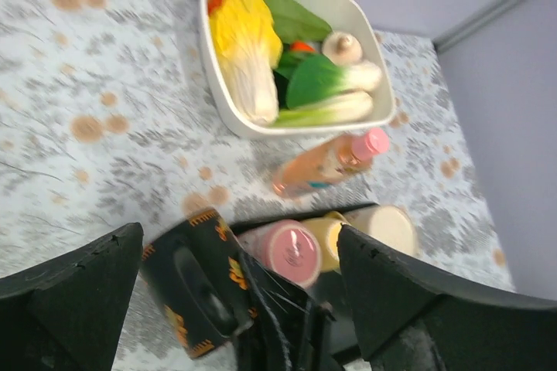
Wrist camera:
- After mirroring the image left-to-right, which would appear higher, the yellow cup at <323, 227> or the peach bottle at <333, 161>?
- The peach bottle
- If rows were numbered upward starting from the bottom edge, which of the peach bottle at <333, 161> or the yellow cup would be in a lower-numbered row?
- The yellow cup
